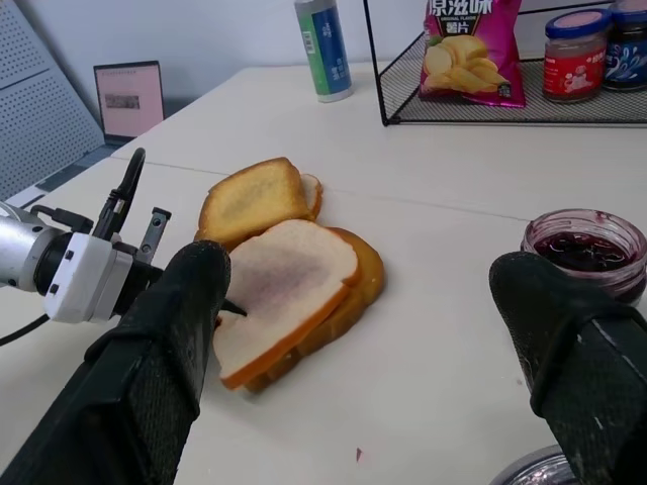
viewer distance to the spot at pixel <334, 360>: 10.6 inches
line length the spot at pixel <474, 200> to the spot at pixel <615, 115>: 7.5 inches
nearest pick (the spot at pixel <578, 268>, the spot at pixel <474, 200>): the spot at pixel <578, 268>
